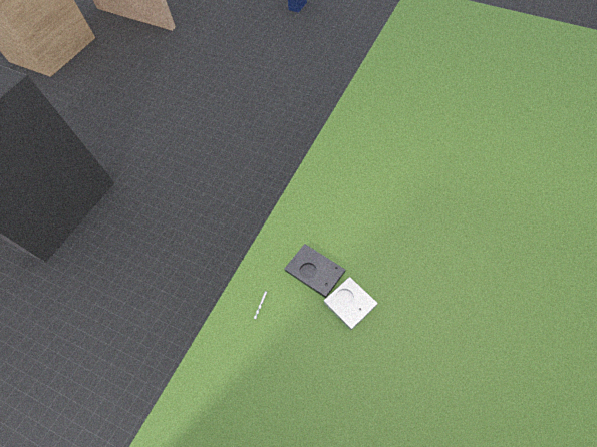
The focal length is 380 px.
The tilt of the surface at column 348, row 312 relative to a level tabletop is 0 degrees.
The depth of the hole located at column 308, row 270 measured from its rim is 1.0 centimeters.
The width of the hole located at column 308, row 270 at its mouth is 3.5 centimeters.
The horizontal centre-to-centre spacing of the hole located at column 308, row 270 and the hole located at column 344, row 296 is 9.4 centimeters.
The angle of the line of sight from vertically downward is 31 degrees.
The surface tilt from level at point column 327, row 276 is 0 degrees.
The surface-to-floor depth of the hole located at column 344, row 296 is 1.0 centimeters.
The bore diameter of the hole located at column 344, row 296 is 3.6 centimeters.
